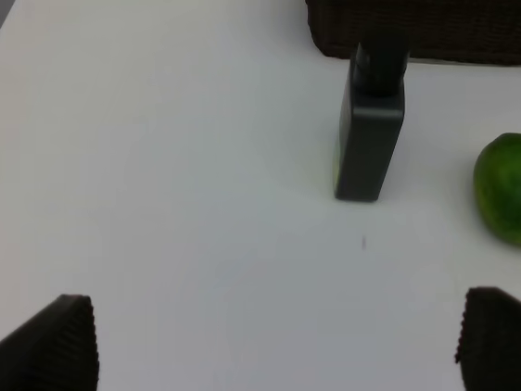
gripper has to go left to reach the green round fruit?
No
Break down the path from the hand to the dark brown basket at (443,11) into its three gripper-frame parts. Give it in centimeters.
14.7 cm to the right, 1.5 cm up and 37.4 cm forward.
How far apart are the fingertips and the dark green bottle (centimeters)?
roughly 25.1 cm
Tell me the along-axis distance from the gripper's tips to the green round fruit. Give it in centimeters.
24.3 cm.
